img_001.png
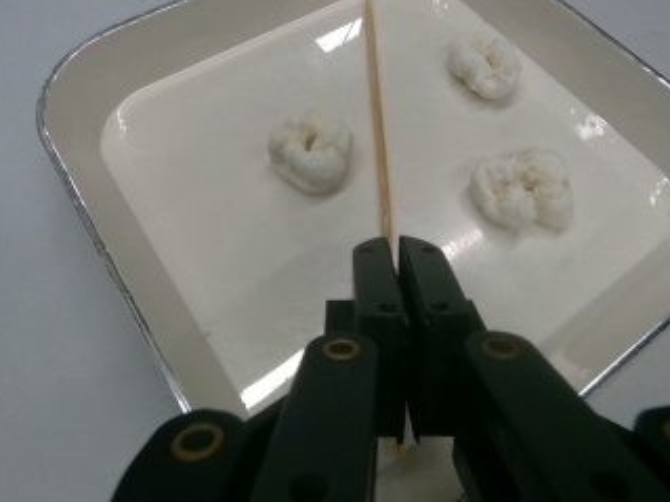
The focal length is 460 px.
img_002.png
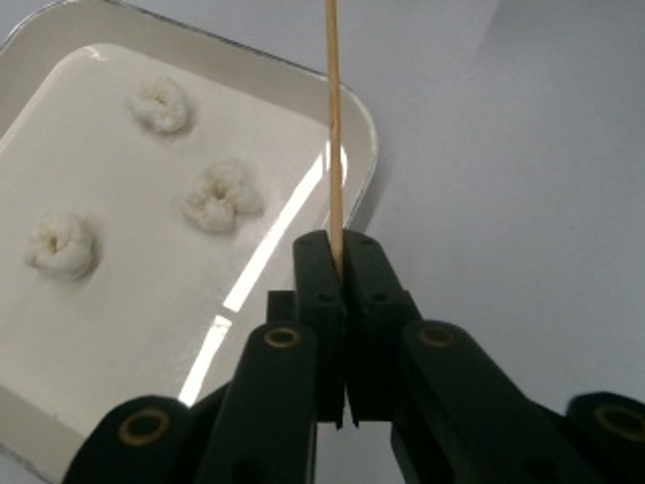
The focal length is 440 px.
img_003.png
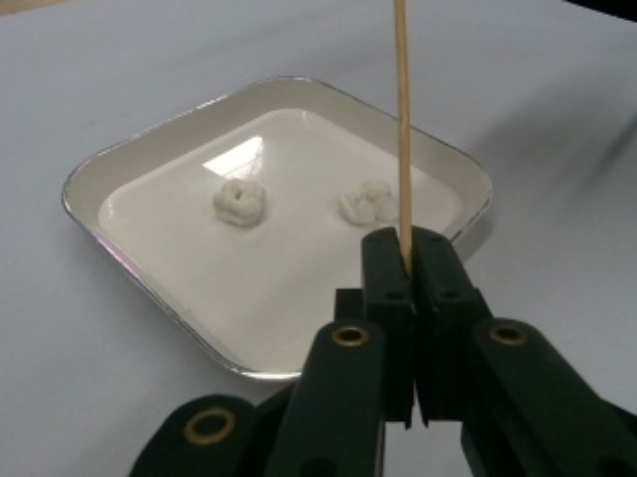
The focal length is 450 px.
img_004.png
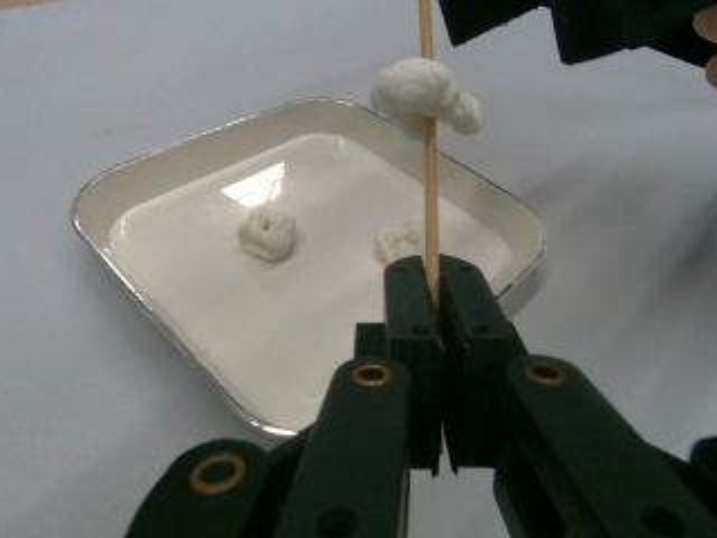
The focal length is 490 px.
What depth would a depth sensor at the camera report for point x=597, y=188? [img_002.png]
16.0 centimeters.
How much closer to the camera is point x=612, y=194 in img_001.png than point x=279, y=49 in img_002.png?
5.1 centimeters.
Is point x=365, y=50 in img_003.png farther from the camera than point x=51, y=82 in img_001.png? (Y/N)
Y.
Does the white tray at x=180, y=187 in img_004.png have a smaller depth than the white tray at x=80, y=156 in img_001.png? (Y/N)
N.
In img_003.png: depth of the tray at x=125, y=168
22.1 centimeters.
